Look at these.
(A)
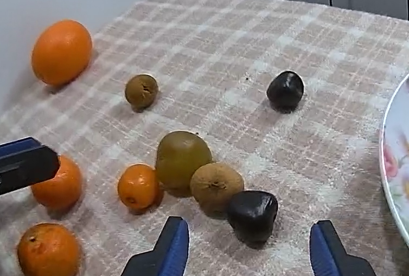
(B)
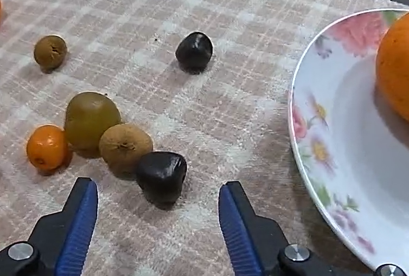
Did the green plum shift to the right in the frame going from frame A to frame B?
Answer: No.
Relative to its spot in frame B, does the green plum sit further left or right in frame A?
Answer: Right.
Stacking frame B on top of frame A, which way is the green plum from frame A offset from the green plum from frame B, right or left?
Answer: Right.
